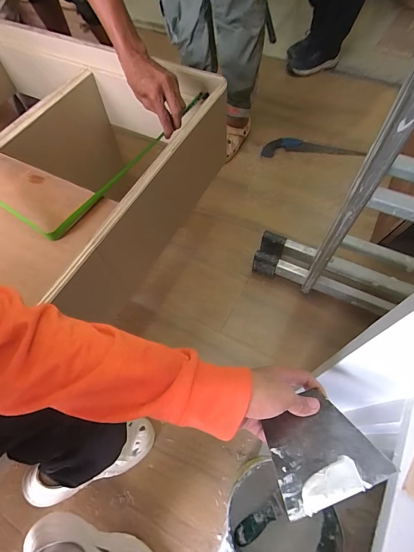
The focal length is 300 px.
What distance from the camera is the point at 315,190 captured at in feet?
3.346

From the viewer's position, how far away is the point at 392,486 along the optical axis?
28.3 cm

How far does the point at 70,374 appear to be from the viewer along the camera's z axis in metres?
0.253

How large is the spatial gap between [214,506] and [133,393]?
569mm

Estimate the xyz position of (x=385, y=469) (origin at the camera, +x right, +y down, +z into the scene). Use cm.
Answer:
(15.6, 16.9, 26.2)

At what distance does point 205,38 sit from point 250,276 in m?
0.765

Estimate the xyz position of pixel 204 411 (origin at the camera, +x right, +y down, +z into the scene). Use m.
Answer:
(-0.002, 0.114, 0.252)

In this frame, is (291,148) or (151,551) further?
(291,148)

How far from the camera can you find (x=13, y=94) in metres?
1.005

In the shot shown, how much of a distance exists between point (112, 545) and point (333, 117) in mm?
1494

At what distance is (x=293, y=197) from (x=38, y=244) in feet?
2.633

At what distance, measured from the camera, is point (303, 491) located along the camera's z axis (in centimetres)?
24.5

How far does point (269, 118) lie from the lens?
1.195m

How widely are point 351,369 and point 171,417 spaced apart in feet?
0.722

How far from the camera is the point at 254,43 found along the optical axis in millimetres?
892

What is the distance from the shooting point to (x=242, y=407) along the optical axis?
25.4cm

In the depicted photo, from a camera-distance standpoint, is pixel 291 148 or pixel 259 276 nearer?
pixel 259 276

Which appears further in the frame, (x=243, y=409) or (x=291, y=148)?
(x=291, y=148)

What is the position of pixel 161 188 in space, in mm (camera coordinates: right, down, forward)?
(-89, -170, 585)

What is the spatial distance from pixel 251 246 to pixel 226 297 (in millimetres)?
188

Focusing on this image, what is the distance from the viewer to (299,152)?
111.6 cm

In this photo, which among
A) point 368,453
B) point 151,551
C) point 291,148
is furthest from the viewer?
point 291,148

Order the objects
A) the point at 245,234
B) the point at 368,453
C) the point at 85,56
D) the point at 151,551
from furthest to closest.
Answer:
the point at 245,234 > the point at 85,56 > the point at 151,551 > the point at 368,453
